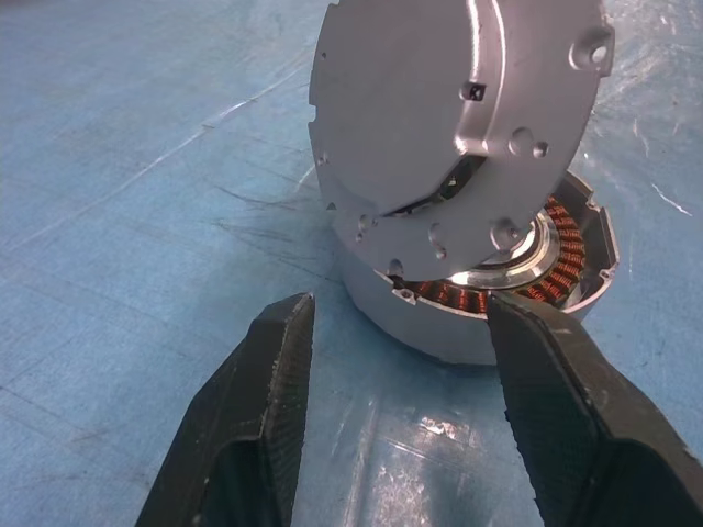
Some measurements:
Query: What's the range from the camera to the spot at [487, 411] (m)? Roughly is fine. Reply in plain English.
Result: From the viewpoint of this photo, the spot at [487, 411] is 0.13 metres away.
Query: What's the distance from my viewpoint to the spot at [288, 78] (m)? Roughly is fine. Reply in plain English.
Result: From the lens, the spot at [288, 78] is about 0.27 metres away.
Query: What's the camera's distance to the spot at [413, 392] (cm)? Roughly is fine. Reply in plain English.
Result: The estimated depth of the spot at [413, 392] from the camera is 13 centimetres.
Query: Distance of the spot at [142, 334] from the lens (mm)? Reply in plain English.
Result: Measured from the camera, the spot at [142, 334] is 144 millimetres away.
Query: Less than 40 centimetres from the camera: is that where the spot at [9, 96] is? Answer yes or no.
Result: yes
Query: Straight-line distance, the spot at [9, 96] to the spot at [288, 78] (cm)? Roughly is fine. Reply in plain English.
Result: The estimated distance from the spot at [288, 78] to the spot at [9, 96] is 17 centimetres.
